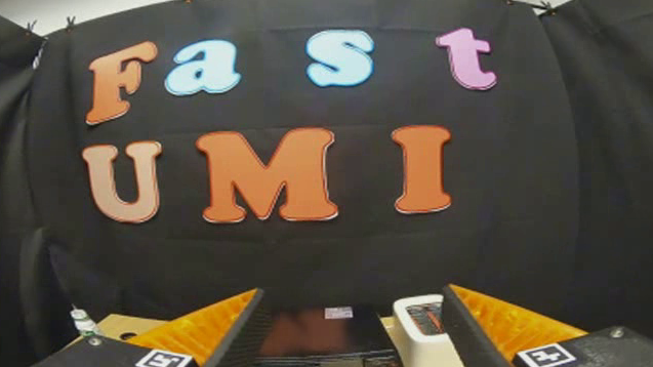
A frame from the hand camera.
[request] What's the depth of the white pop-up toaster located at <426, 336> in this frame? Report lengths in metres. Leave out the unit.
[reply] 0.531
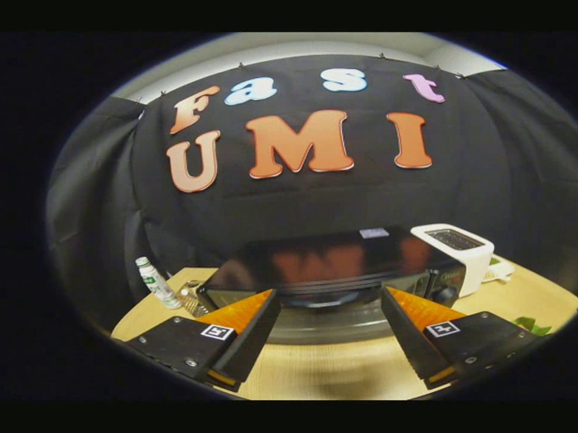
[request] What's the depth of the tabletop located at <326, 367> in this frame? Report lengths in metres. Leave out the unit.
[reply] 0.228
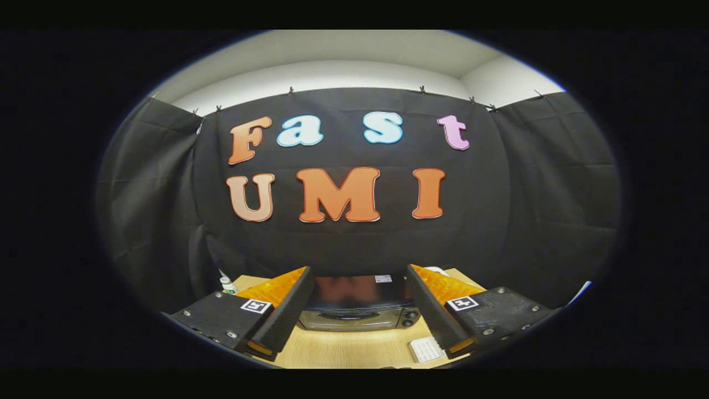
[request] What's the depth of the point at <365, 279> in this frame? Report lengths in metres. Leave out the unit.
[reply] 0.582
